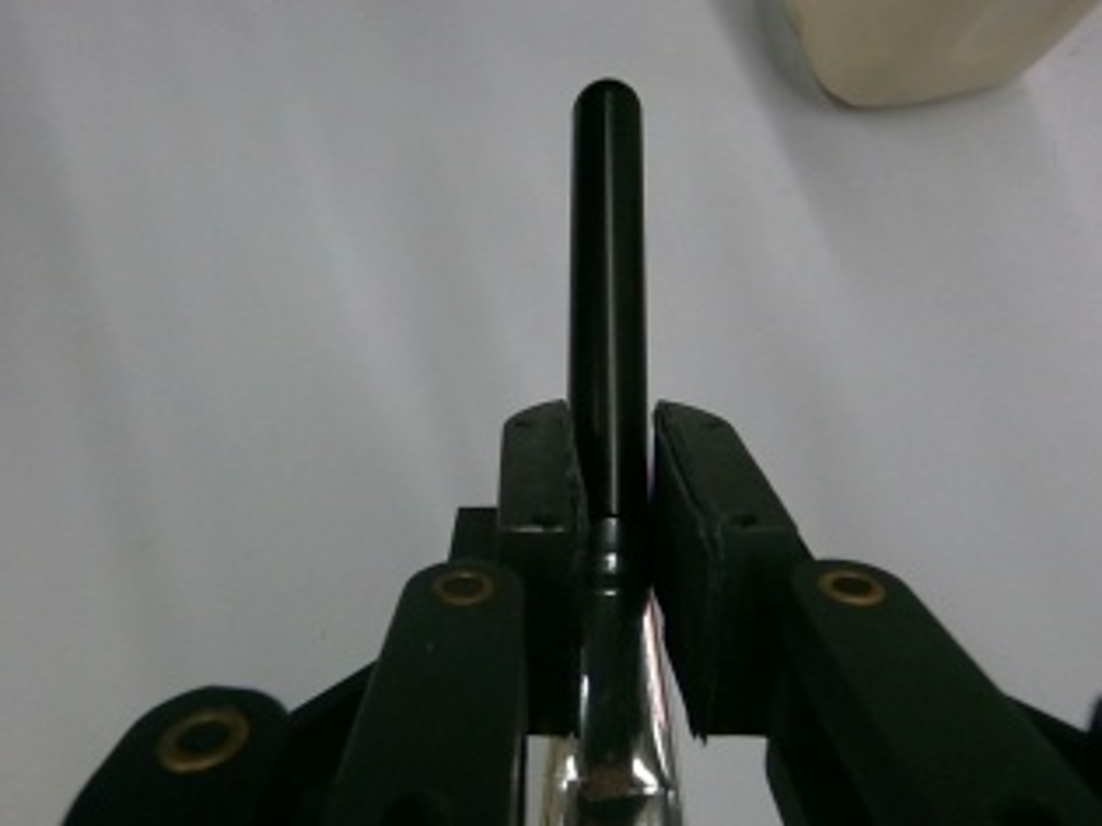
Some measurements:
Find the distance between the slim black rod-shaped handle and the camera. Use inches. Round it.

4 in

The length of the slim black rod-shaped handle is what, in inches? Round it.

2 in

